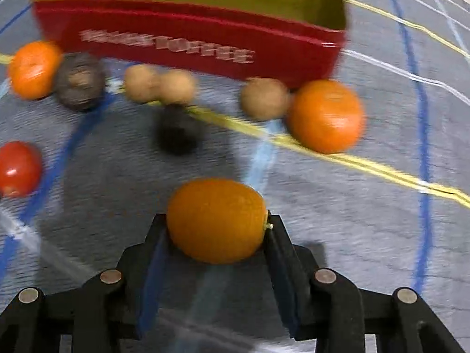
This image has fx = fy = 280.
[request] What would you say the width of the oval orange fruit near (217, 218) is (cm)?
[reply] 3.8 centimeters
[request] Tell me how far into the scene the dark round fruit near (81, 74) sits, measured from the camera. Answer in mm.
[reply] 152 millimeters
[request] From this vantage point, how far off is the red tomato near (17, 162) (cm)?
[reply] 11.9 centimeters
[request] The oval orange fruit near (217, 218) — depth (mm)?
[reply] 101 millimeters
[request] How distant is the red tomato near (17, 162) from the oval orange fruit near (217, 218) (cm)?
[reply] 10.5 centimeters
